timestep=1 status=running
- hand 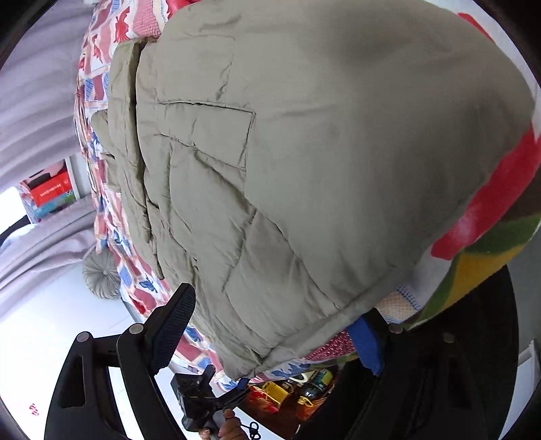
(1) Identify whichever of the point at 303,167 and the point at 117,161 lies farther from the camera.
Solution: the point at 117,161
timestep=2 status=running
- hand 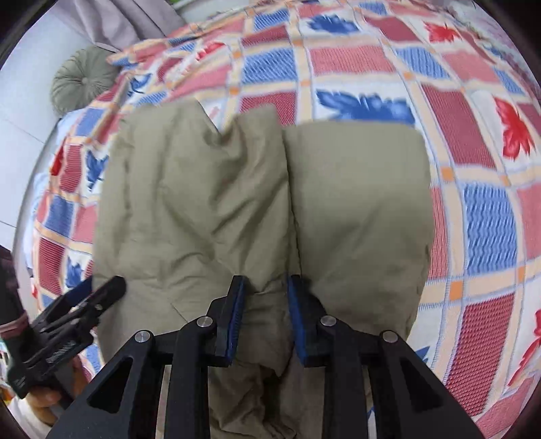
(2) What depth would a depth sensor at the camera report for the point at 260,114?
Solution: 11.3 cm
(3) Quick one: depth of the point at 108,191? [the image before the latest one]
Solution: 58.7 cm
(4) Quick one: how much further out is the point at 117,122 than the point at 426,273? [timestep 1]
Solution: 15.9 cm
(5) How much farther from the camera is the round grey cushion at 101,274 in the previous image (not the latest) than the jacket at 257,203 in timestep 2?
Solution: 90.5 cm
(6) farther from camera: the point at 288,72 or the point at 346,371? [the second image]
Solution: the point at 288,72
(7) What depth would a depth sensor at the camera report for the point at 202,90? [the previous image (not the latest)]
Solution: 10.0 cm
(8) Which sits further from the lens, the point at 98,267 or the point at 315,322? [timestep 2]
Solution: the point at 98,267
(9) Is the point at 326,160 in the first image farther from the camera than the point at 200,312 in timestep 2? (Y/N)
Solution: N
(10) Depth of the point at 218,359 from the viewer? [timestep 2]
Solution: 6.4 cm
